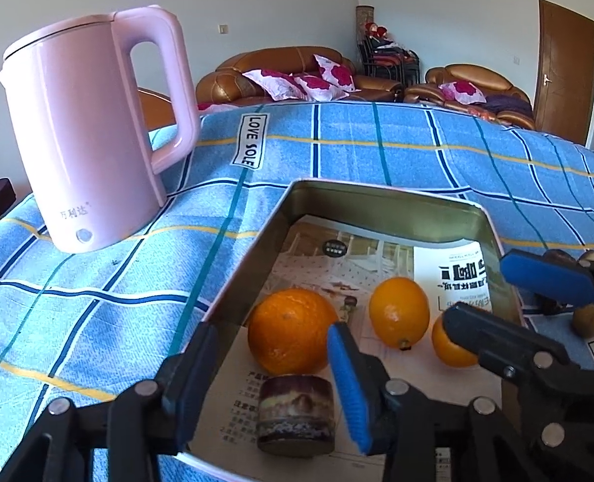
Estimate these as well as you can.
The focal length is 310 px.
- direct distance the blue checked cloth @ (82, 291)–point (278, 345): 17 centimetres.
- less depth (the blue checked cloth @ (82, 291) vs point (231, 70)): The blue checked cloth @ (82, 291).
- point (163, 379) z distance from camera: 8 centimetres.
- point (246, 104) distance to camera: 193 centimetres.
